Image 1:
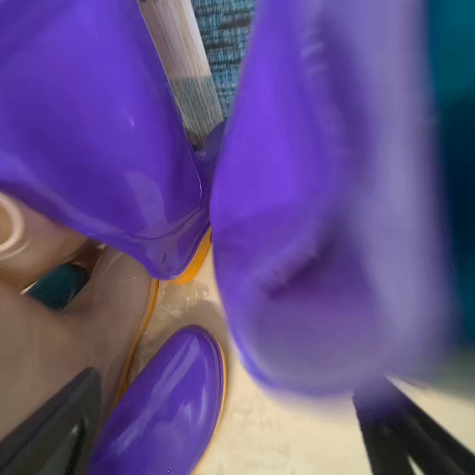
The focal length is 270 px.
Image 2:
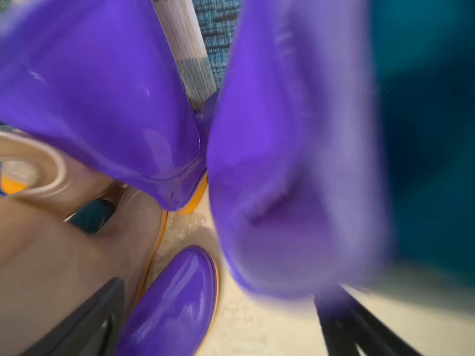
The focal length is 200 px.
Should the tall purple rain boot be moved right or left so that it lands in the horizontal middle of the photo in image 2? Right
